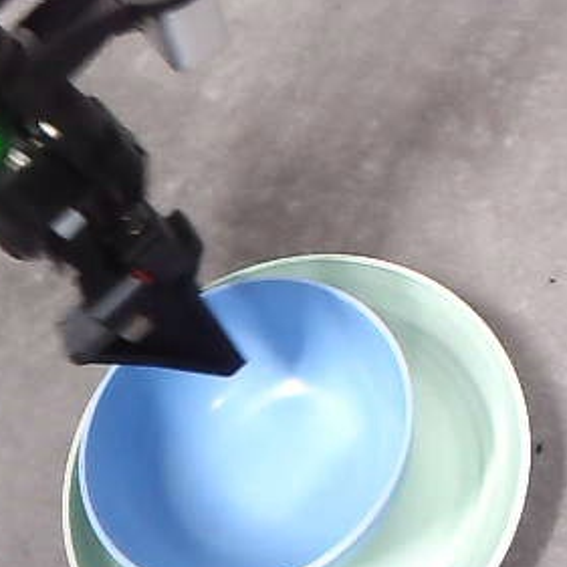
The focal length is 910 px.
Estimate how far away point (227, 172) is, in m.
0.51
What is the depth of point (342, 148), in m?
0.49
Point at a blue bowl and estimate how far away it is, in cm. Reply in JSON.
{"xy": [227, 487], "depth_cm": 39.9}
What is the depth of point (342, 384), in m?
0.41
